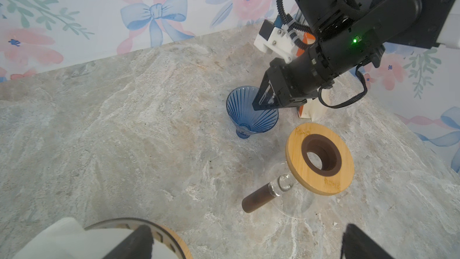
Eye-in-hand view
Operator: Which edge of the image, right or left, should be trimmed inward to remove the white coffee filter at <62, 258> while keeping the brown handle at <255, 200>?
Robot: Left
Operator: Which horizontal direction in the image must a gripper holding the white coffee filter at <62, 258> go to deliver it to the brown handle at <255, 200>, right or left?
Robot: Right
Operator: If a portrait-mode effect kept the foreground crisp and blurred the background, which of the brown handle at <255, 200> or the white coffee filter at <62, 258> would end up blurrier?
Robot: The brown handle
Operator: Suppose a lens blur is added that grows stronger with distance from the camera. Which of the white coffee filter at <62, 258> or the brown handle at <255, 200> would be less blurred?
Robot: The white coffee filter
